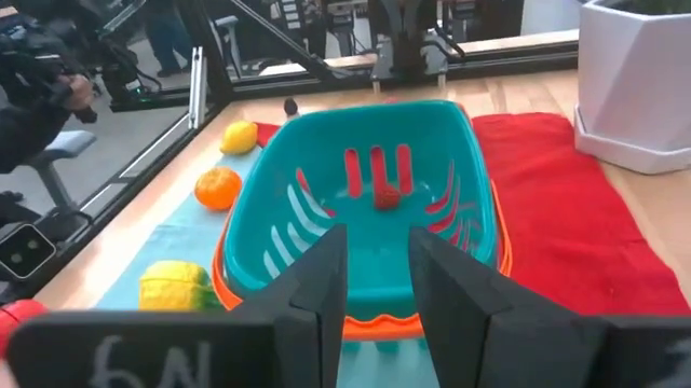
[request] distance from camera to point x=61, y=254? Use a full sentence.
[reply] Point x=61, y=254 appears at a camera distance of 38.1 cm.
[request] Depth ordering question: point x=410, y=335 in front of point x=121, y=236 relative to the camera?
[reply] yes
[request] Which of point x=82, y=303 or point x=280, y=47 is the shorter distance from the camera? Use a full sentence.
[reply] In the comparison between point x=82, y=303 and point x=280, y=47, the closer to the camera is point x=82, y=303.
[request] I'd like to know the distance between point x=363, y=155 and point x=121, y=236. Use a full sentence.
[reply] Measured point to point, point x=363, y=155 and point x=121, y=236 are 29.5 cm apart.
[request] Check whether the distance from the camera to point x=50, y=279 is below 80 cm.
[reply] yes
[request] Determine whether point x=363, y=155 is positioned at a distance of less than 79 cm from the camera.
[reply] yes
